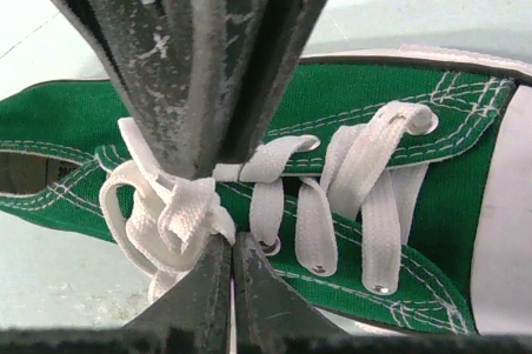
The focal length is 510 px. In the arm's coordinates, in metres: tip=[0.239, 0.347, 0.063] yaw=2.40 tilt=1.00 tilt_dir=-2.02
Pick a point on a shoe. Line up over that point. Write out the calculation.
Shoe: at (466, 201)
Going straight down, the gripper lands at: (292, 233)
Gap right in the picture ≈ 0.064 m
Gap up in the picture ≈ 0.011 m
Picture right, in the arm's axes = (cos(yaw), sin(yaw)) = (cos(2.40), sin(2.40)) = (-0.737, 0.675)
Picture up, in the arm's axes = (-sin(yaw), cos(yaw)) = (-0.675, -0.737)
Move = gap right × picture right + gap up × picture up = 0.064 × (-0.737, 0.675) + 0.011 × (-0.675, -0.737) = (-0.055, 0.035) m
New position = tip + move = (0.239, 0.347) + (-0.055, 0.035) = (0.184, 0.382) m
Distance to move = √((-0.055)² + 0.035²) = 0.065 m
Already lined up (within 0.02 m)? 0.065 ≥ 0.02, so no
